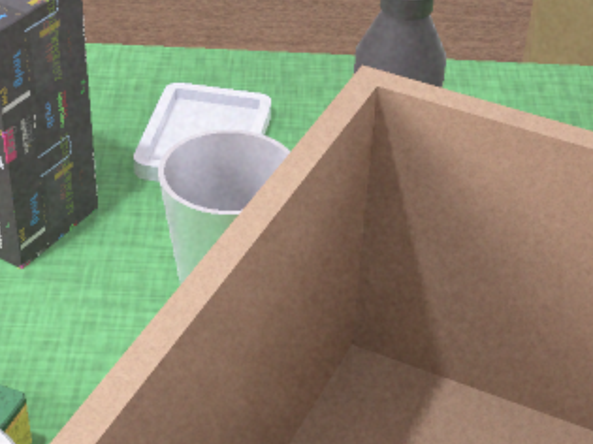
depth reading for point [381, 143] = 599 mm
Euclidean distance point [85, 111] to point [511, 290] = 266 mm
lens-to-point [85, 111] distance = 723 mm
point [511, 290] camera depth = 616 mm
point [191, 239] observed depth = 658 mm
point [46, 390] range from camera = 656 mm
